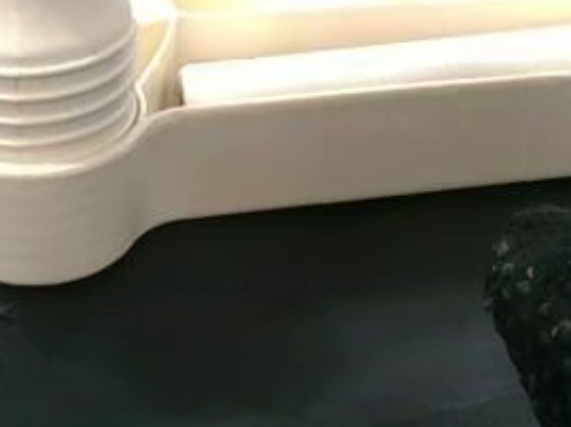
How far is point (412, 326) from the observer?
212 millimetres

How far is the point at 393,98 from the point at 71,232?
84mm

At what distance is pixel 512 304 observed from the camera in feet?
0.318

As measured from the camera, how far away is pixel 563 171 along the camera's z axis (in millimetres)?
253

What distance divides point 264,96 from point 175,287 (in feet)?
0.165

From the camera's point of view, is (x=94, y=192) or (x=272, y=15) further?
(x=272, y=15)

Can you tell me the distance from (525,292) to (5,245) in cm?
13.3

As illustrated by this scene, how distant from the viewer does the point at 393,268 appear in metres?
0.226

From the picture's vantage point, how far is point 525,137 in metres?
0.240

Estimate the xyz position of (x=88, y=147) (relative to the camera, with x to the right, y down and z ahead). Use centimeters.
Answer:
(-4.3, -1.4, 18.7)

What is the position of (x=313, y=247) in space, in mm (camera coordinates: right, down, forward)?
(6, 9, 227)

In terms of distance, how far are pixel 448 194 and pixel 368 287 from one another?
0.160 feet

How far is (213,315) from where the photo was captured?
20.4 cm

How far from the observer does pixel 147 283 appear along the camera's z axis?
0.209m

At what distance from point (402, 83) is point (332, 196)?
0.036 metres

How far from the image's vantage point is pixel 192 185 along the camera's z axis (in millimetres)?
217

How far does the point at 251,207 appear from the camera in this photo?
22.7 centimetres

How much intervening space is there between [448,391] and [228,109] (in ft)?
0.266

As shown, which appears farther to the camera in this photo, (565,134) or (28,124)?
(565,134)

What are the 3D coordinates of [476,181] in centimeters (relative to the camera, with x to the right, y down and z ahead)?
(5.1, -0.9, 24.6)
